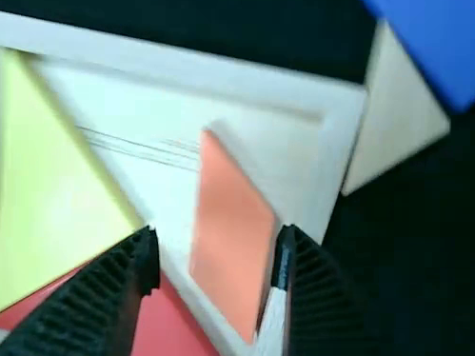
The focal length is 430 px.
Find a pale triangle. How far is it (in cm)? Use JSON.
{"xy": [397, 121], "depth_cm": 12.8}
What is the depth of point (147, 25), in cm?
13.5
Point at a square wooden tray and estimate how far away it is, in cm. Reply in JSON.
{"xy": [168, 62], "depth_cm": 13.4}
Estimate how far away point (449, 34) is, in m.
0.12
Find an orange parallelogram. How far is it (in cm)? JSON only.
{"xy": [229, 228], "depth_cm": 14.8}
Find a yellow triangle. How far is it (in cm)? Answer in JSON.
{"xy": [49, 197], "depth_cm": 15.4}
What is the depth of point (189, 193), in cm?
14.6
